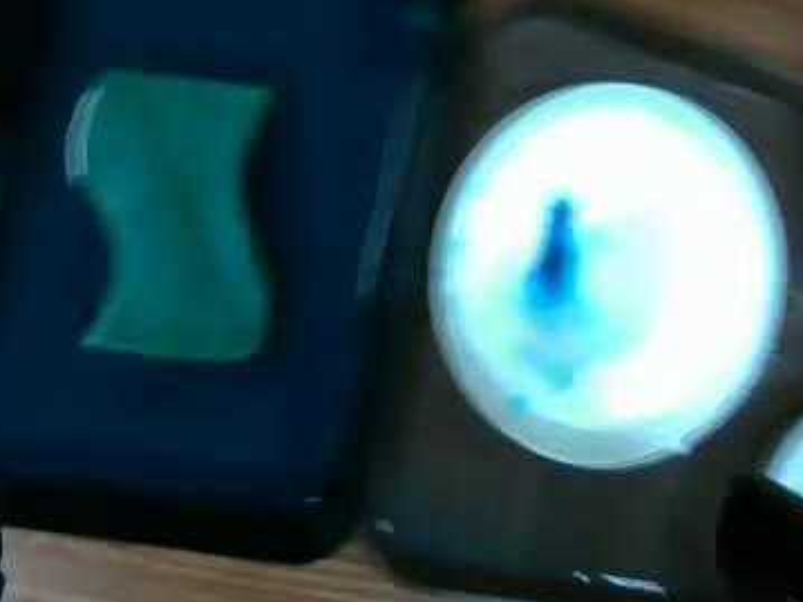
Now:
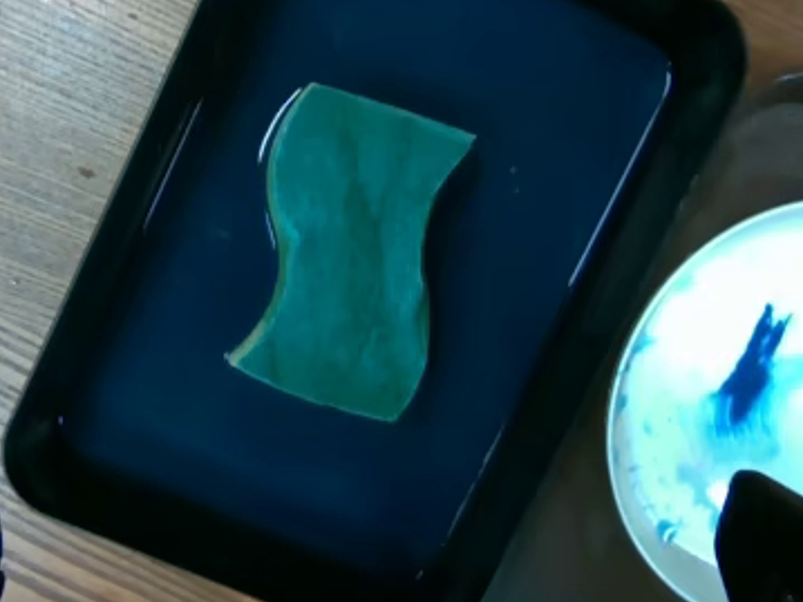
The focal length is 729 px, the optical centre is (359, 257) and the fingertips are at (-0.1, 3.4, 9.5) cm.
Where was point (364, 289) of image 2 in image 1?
[195, 249]
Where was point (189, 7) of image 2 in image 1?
out of view
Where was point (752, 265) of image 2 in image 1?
[532, 158]
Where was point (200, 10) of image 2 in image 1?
out of view
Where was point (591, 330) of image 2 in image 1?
[410, 241]
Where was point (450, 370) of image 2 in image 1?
[292, 300]
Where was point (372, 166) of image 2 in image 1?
[177, 136]
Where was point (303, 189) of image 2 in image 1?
[117, 170]
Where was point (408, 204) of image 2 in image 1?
[217, 164]
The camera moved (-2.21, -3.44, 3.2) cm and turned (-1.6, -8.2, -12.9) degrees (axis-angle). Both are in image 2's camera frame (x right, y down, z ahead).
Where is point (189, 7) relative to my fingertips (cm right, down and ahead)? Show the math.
Match in image 1: out of view, so can't triangulate
Depth by eye ≈ 28.0 cm
Right of the camera = (x − centre x) × depth / focal length = (189 − 359) × 28.0 / 729 = -6.5 cm
Down from the camera = (y − centre y) × depth / focal length = (7 − 257) × 28.0 / 729 = -9.6 cm
From the fingertips = (right, down, depth) − fingertips = (-6.5, -9.6, 28.0) − (-0.1, 3.4, 9.5) = (-6.4, -13.0, 18.5) cm
If I closed now, would that point be between the fingertips? no
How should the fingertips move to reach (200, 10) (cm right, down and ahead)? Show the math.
Match in image 1: out of view, so can't triangulate
Depth by eye ≈ 25.4 cm
Right of the camera = (x − centre x) × depth / focal length = (200 − 359) × 25.4 / 729 = -5.5 cm
Down from the camera = (y − centre y) × depth / focal length = (10 − 257) × 25.4 / 729 = -8.6 cm
From the fingertips = (right, down, depth) − fingertips = (-5.5, -8.6, 25.4) − (-0.1, 3.4, 9.5) = (-5.4, -12.0, 15.9) cm
If I closed now, would that point be between the fingertips? no
